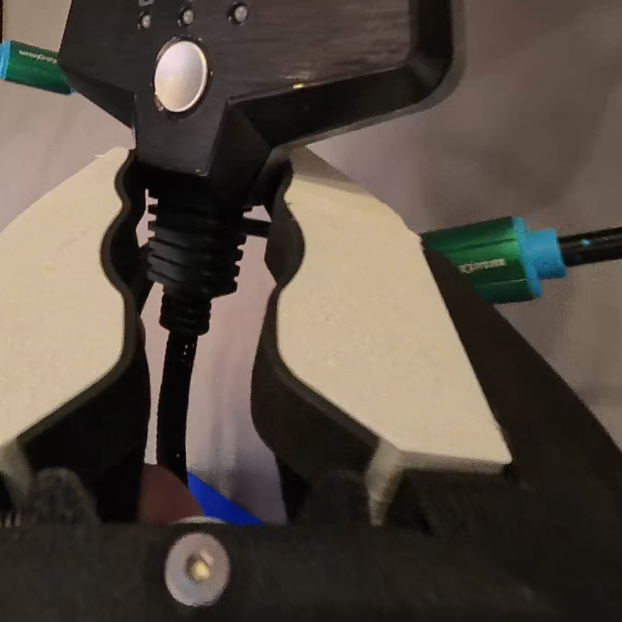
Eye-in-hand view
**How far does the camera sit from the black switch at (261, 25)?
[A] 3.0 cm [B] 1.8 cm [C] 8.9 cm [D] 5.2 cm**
C

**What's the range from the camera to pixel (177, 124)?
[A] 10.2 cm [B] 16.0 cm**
A

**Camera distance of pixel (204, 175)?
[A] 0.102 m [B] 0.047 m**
A

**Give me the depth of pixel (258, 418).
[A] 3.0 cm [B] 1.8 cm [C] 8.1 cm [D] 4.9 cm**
C

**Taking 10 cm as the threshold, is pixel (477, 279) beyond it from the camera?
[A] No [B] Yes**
B

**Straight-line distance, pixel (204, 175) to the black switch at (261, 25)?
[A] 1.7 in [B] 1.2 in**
B

